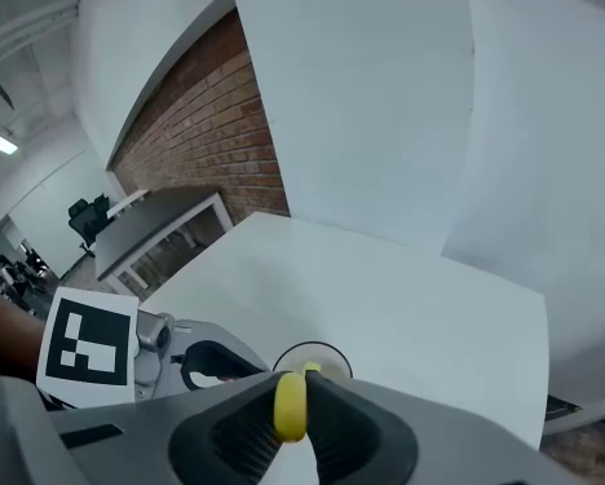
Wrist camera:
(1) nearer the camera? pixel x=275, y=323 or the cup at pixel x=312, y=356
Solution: cup at pixel x=312, y=356
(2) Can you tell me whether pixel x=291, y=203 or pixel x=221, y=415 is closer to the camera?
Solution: pixel x=221, y=415
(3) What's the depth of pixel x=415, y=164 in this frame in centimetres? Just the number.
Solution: 30.0
